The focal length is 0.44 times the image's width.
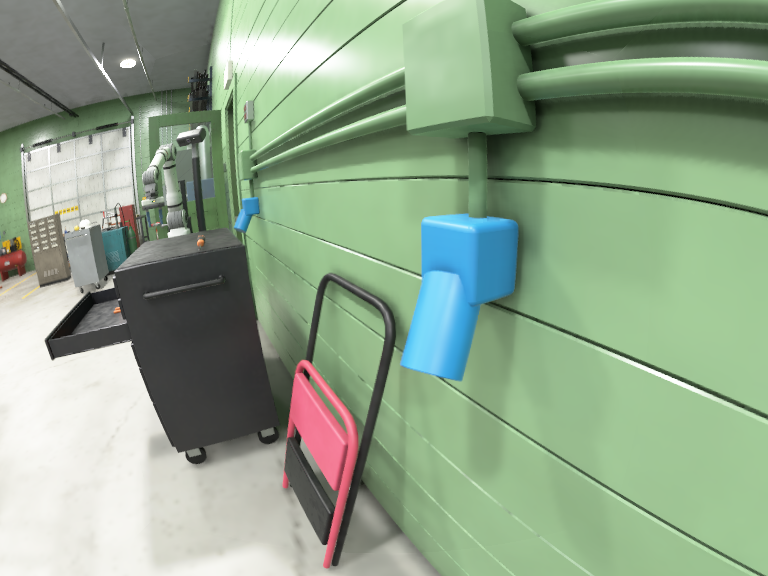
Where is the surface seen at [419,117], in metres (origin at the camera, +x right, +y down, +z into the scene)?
(0.044, -0.213, 0.385)

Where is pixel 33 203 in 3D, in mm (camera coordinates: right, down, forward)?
(-10364, -2499, 5886)

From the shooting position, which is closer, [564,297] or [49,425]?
[564,297]

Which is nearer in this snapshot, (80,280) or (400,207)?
(400,207)

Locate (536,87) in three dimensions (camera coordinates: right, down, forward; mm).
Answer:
(160, -210, 286)

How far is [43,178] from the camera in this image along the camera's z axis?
5.911m

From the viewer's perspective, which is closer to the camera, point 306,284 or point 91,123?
point 306,284

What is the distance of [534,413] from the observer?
1.406ft

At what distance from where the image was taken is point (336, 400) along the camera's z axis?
2.638 ft

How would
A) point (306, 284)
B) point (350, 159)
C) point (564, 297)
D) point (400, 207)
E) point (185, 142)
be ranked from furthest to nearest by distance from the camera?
point (185, 142)
point (306, 284)
point (350, 159)
point (400, 207)
point (564, 297)

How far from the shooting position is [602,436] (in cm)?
33.1

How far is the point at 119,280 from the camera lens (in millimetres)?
885

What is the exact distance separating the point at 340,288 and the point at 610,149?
0.791m

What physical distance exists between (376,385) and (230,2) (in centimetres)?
408.2

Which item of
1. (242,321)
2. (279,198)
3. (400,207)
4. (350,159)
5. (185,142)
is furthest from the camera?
(185,142)

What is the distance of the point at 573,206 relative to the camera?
0.329 m

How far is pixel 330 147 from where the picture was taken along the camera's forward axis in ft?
2.767

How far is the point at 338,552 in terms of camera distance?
803mm

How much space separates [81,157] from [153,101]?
272.7cm

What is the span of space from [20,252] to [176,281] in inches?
430.37

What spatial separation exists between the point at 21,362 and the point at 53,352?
2.475 meters

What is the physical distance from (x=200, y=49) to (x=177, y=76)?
1.883 meters

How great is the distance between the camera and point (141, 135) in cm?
740.9
